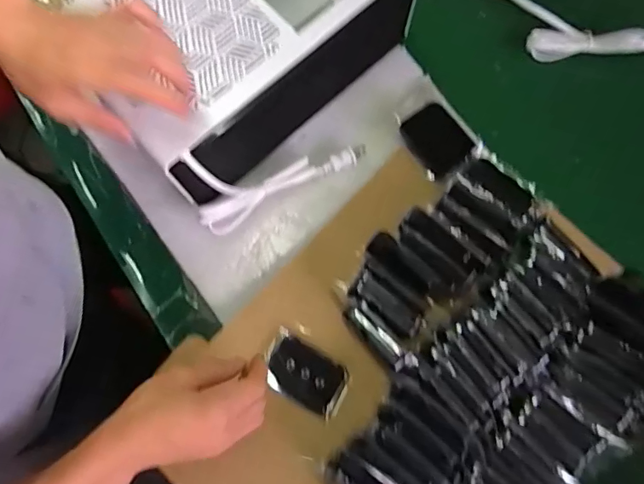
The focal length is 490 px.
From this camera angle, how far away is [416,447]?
18.04 inches

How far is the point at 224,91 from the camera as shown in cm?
46.4

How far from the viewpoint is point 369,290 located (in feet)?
1.665

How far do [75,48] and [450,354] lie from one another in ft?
1.404

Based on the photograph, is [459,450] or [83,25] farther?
[459,450]

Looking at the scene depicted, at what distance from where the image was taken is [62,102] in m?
0.389

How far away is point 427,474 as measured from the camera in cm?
45.2

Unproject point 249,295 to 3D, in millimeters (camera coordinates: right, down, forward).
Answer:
(-85, 62, 564)

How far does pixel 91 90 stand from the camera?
38.4cm

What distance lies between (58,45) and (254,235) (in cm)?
28.3

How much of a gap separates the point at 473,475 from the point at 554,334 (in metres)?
0.161

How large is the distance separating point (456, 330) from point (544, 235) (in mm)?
142

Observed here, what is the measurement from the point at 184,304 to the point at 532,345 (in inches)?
15.04

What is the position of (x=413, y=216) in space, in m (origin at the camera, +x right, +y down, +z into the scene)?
(0.099, -0.027, 0.523)

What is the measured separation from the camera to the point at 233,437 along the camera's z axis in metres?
0.415

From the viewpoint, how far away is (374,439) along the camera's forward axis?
0.459 meters

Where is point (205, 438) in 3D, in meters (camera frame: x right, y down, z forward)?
(-0.095, 0.160, 0.396)

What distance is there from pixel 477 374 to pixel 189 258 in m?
0.344

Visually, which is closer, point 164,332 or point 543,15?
point 164,332

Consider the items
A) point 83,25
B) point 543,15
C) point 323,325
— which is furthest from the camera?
point 543,15

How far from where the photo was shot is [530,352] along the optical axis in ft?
1.605

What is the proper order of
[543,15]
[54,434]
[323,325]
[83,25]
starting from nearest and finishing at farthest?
[83,25]
[54,434]
[323,325]
[543,15]

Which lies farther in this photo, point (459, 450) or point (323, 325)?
point (323, 325)
